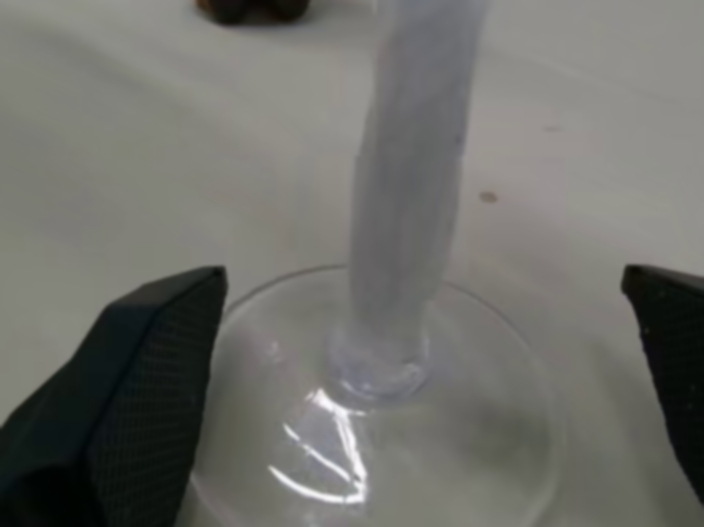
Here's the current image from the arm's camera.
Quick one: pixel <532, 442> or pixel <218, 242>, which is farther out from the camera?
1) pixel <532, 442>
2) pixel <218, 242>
2
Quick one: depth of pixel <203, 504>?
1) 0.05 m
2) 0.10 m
2
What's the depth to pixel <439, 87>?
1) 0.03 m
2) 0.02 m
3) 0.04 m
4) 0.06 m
4
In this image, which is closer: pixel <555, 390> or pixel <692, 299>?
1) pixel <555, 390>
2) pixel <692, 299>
2
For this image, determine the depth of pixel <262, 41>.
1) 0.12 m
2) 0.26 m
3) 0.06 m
2
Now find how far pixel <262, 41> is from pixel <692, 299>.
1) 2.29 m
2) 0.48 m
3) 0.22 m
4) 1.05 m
3
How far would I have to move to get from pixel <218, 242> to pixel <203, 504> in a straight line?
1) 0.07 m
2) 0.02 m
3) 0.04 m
1
